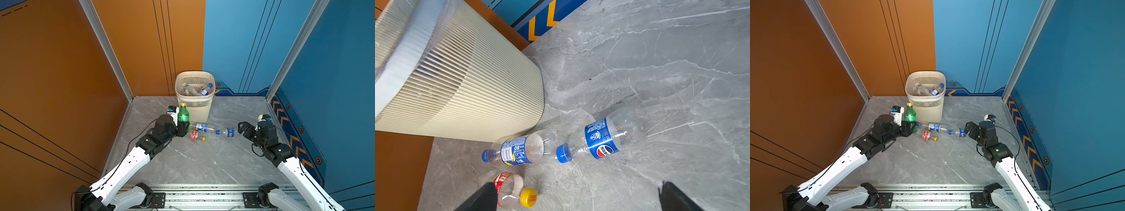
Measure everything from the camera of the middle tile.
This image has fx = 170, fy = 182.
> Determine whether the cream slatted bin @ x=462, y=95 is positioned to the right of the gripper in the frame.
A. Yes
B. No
B
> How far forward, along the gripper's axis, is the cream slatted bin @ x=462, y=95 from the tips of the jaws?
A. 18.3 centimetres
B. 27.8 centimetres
A
